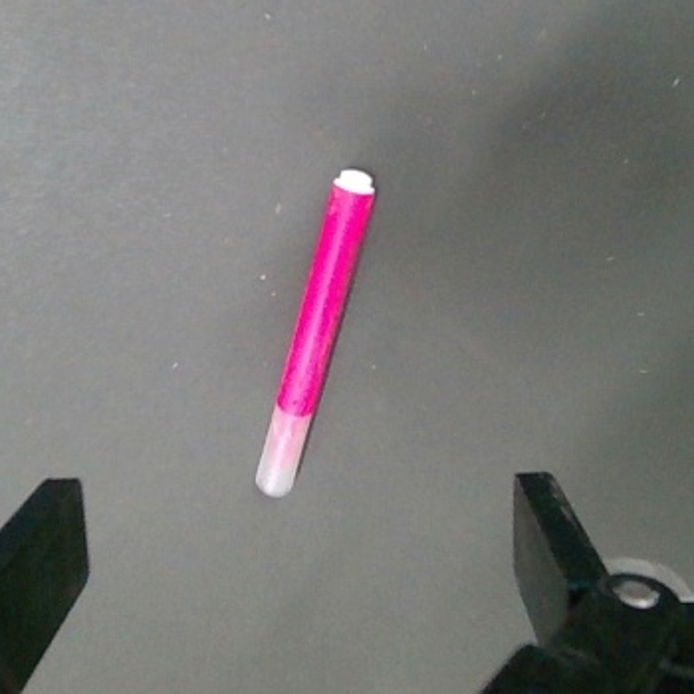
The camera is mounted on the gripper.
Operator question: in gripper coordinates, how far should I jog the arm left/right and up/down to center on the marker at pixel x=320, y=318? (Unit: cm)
left 0.1 centimeters; up 2.1 centimeters
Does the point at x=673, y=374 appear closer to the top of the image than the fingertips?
yes
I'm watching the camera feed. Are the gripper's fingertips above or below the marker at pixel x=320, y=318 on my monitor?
below
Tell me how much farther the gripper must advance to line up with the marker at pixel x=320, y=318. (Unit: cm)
~12.7 centimeters
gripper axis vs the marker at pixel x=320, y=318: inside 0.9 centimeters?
no
